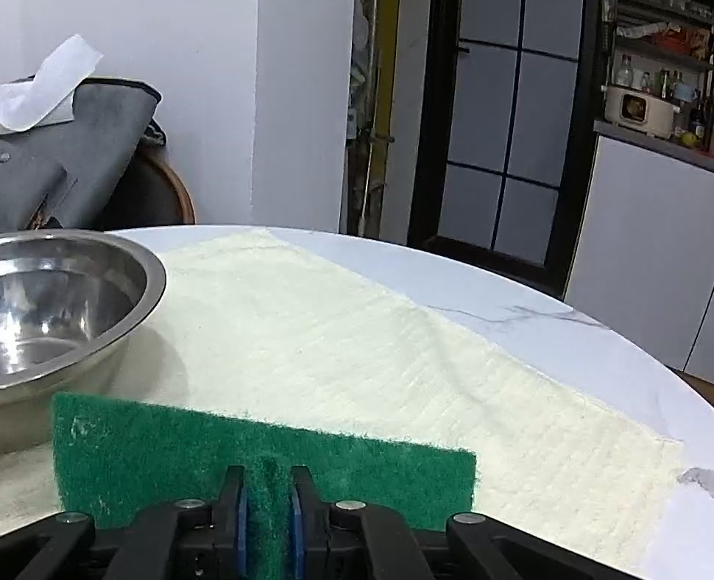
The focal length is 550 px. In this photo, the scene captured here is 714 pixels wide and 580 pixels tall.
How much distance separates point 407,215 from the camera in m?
2.309

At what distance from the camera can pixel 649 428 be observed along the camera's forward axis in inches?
9.66

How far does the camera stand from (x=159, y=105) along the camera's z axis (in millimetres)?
637

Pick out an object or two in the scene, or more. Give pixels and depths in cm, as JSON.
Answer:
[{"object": "grey bag", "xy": [33, 160], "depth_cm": 50.9}]

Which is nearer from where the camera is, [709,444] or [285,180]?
[709,444]

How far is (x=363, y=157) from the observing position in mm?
2116

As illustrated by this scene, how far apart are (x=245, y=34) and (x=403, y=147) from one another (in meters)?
1.712

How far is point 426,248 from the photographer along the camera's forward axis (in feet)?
7.852

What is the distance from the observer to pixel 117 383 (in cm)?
22.5

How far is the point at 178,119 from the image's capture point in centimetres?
63.5

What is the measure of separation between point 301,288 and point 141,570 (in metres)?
0.273

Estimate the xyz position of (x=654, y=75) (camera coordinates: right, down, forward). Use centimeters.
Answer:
(108.6, -78.2, 164.7)

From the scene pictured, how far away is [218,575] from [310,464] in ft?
0.151

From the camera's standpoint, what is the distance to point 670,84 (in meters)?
1.592

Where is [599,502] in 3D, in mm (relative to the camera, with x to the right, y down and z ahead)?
(101, 81, 194)

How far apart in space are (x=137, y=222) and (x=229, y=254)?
0.260m

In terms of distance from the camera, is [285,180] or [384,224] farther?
[384,224]

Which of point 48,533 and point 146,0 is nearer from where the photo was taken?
point 48,533
